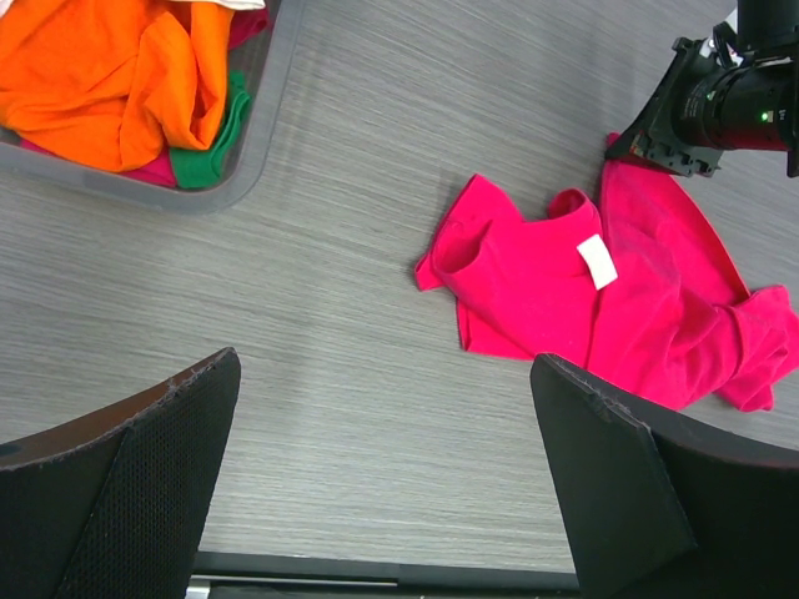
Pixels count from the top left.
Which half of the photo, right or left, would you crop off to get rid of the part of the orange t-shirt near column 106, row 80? left
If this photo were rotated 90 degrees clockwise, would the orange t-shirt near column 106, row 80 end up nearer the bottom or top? top
